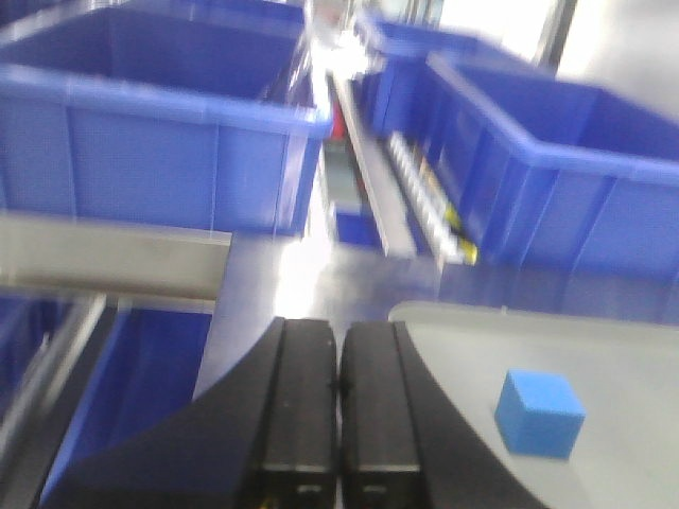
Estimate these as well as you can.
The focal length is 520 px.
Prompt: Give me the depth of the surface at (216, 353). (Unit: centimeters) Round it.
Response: 36 centimeters

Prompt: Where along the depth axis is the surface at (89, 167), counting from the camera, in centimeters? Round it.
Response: 51 centimeters

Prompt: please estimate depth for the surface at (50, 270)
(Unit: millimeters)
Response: 565 millimeters

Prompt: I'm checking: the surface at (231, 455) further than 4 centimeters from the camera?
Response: Yes

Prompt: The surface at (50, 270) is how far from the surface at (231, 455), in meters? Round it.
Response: 0.57 meters

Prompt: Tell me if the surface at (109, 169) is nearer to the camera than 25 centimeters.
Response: No

